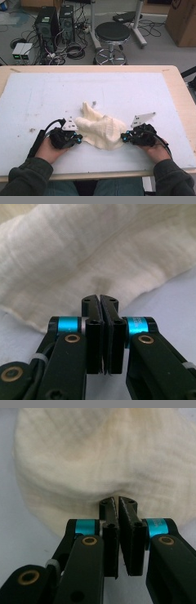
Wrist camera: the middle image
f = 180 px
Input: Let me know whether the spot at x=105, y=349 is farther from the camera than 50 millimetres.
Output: Yes.
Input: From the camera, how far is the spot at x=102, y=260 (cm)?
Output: Along the camera's viewing axis, the spot at x=102, y=260 is 10.5 centimetres out.
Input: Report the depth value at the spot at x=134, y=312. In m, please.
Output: The spot at x=134, y=312 lies at roughly 0.108 metres from the camera.
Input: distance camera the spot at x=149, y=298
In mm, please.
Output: The camera sees the spot at x=149, y=298 at a depth of 127 millimetres.
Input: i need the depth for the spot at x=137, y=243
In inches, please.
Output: Relative to the camera, the spot at x=137, y=243 sits at a depth of 5.0 inches.
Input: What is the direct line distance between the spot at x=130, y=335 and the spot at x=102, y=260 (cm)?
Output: The spot at x=102, y=260 lies at a distance from the spot at x=130, y=335 of about 4.8 centimetres.
